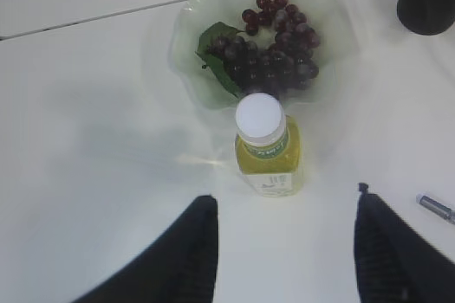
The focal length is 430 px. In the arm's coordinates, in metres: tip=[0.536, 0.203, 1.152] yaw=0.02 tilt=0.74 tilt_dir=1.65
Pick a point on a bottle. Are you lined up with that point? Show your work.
Bottle: at (269, 151)
Spot straight below the gripper: (299, 266)
Error right in the picture ≈ -0.022 m
Error up in the picture ≈ 0.086 m
Picture right, in the arm's axes = (cos(yaw), sin(yaw)) = (cos(0.02), sin(0.02)) = (1.000, 0.020)
Picture up, in the arm's axes = (-sin(yaw), cos(yaw)) = (-0.020, 1.000)
Move = error right * picture right + error up * picture up = -0.022 * (1.000, 0.020) + 0.086 * (-0.020, 1.000) = (-0.024, 0.086) m
Goal = tip + move = (0.536, 0.203) + (-0.024, 0.086) = (0.512, 0.289) m
Length of the move = sqrt((-0.024)^2 + 0.086^2) = 0.089 m
Lined up (within 0.02 m)? 0.089 >= 0.02, so no
